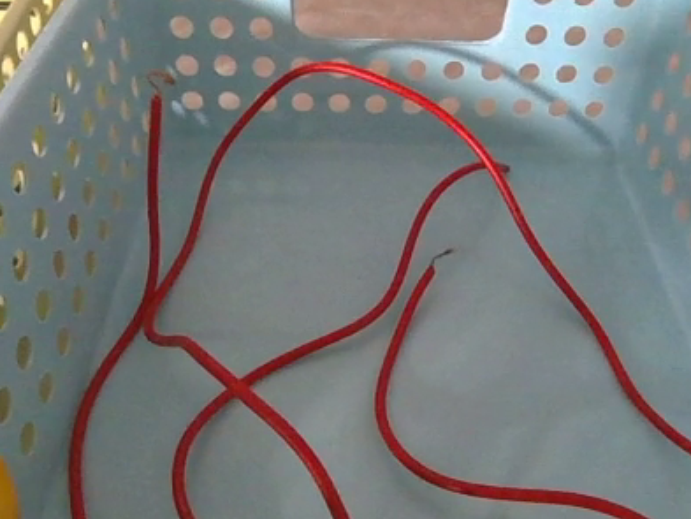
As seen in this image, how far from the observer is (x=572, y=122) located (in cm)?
26.5

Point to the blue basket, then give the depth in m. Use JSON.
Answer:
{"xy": [619, 64], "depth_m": 0.248}

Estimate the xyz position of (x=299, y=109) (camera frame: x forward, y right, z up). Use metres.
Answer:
(0.265, -0.018, 0.058)

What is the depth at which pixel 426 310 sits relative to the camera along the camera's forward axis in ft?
0.74

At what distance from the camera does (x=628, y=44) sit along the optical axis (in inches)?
9.54

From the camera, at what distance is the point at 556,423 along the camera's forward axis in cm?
19.9

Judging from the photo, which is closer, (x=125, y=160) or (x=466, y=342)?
(x=466, y=342)

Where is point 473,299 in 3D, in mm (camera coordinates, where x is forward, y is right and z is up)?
(230, 43, -13)

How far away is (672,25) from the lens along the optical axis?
23.1cm

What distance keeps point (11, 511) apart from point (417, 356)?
0.14m

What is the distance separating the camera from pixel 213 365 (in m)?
0.21

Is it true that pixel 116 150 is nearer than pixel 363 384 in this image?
No

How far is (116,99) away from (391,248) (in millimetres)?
108

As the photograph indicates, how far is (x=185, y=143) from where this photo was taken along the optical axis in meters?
0.28

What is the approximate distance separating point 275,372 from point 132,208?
86mm

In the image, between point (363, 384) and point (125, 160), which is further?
point (125, 160)

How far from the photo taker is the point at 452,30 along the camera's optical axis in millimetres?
244

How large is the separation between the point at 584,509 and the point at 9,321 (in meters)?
0.15
